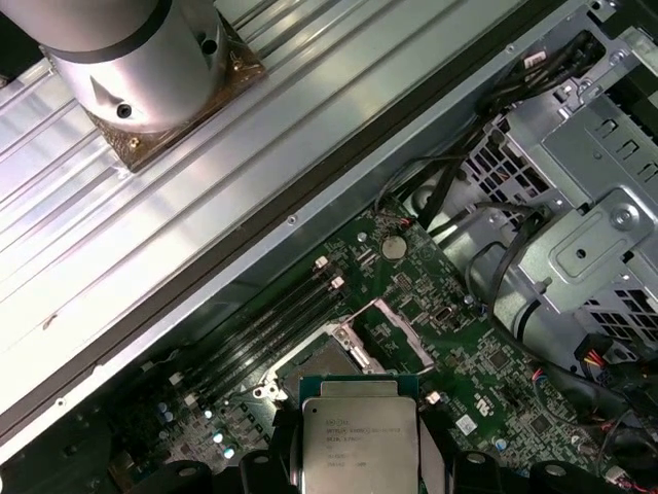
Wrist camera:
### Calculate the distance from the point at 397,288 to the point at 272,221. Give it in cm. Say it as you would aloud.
Seventeen centimetres.

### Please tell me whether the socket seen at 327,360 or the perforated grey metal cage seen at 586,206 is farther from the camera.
The socket.

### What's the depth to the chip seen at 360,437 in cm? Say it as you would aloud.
Fourteen centimetres.

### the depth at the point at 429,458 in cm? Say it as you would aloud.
Thirteen centimetres.

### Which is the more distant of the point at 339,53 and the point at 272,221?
The point at 339,53.

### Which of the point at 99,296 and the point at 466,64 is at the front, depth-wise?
The point at 466,64.

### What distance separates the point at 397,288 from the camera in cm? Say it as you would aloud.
Thirty-four centimetres.

